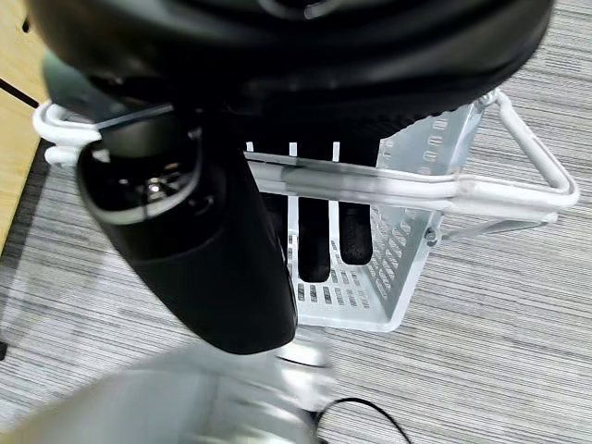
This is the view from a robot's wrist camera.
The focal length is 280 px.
Input: nearer the camera? the surface at (425, 191) or the surface at (538, 351)
Output: the surface at (425, 191)
Input: What distance separates the surface at (207, 288) from the surface at (41, 89)? Don't use digits.
Output: thirty-four inches
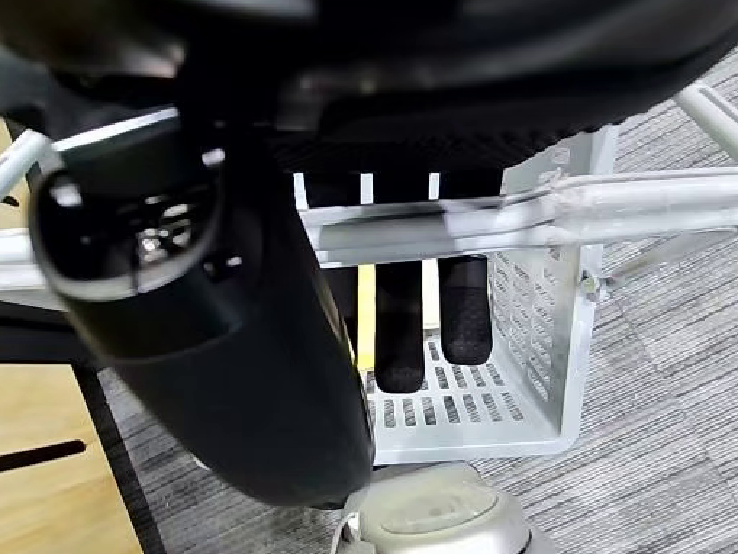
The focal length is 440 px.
Input: nearer the camera? the surface at (653, 35) or the surface at (258, 509)
Output: the surface at (653, 35)
Input: What distance separates the surface at (258, 509) from the surface at (366, 257)? Don't use digits.
Output: twenty-four inches
